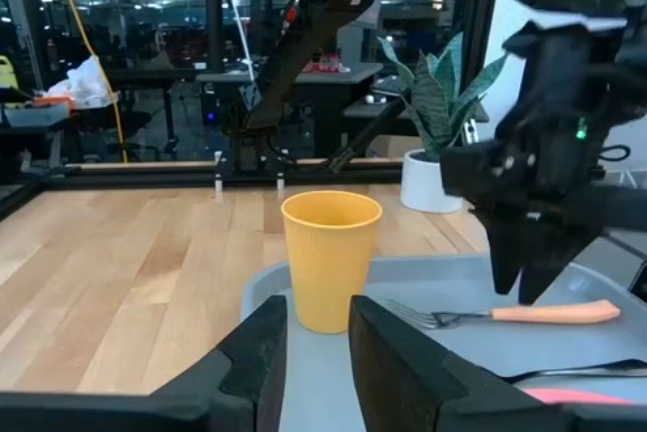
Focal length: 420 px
The horizontal and vertical correction to target the fork is 202 mm right and 147 mm down.
In the pointing direction, the distance still to close between the jaws and the cup is 221 mm.
Centering the tool tip on the cup calls for a sideways translation of 32 mm right.
